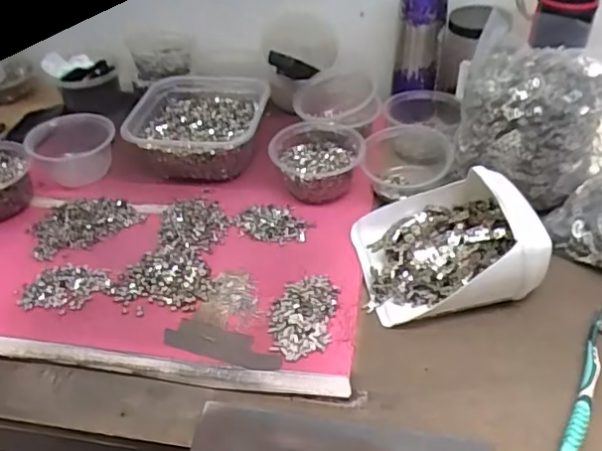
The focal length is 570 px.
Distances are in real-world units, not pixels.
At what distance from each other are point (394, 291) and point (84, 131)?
0.463 meters

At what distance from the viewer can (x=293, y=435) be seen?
0.483 metres

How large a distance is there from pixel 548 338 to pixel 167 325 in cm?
37.5

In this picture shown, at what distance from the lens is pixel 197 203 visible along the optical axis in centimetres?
69.6

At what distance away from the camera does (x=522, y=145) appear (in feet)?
1.973

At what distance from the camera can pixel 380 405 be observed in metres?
0.508

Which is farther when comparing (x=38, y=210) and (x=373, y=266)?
(x=38, y=210)

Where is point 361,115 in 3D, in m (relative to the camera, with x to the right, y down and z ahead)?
(0.079, -0.143, 0.742)

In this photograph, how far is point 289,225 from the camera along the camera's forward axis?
0.667 meters

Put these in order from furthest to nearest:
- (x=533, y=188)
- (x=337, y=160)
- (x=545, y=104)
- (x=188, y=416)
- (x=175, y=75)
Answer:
1. (x=175, y=75)
2. (x=337, y=160)
3. (x=533, y=188)
4. (x=545, y=104)
5. (x=188, y=416)

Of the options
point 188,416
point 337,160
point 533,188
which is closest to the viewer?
point 188,416

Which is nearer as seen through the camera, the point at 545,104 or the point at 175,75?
the point at 545,104

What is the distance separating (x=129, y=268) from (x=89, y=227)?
9.7cm

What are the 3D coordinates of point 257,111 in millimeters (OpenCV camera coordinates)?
(-59, -155, 772)

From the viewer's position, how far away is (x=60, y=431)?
50.7 cm

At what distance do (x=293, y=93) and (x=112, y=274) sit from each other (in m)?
0.374

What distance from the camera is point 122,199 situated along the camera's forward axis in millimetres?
710

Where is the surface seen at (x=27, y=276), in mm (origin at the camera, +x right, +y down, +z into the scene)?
(-298, 56, 618)

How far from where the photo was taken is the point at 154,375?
0.535 meters

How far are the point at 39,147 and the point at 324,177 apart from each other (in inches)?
15.49

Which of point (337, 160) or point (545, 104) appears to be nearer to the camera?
point (545, 104)

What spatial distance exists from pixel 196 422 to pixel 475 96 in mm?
448

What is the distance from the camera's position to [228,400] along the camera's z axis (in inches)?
20.26
